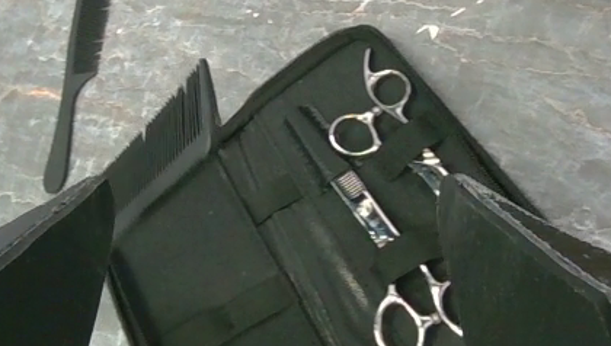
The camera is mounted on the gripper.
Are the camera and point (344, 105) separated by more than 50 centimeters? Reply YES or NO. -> NO
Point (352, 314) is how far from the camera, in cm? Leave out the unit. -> 32.6
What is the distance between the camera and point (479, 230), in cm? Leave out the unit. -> 12.2
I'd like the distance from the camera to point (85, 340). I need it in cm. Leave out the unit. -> 12.8
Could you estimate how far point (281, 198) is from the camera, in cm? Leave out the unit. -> 36.0
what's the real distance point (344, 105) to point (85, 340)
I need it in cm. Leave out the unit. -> 25.2
